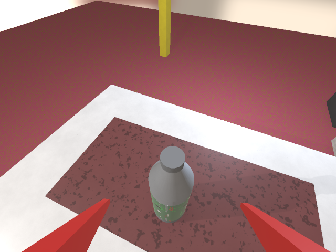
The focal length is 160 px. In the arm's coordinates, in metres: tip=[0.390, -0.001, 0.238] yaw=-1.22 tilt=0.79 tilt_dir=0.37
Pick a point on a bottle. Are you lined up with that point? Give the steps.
Bottle: pixel (170, 185)
Where the gripper would land if lowered vertically: (169, 241)
Gap right in the picture ≈ -0.001 m
Gap up in the picture ≈ 0.043 m
Picture right, in the arm's axes = (cos(yaw), sin(yaw)) = (cos(-1.22), sin(-1.22)) = (0.344, -0.939)
Picture up, in the arm's axes = (-sin(yaw), cos(yaw)) = (0.939, 0.344)
Move = gap right × picture right + gap up × picture up = -0.001 × (0.344, -0.939) + 0.043 × (0.939, 0.344) = (0.040, 0.016) m
Target = tip + move = (0.390, -0.001) + (0.040, 0.016) = (0.430, 0.015) m
Length of the move = √(0.040² + 0.016²) = 0.043 m
Lined up (within 0.02 m)? 0.043 ≥ 0.02, so no
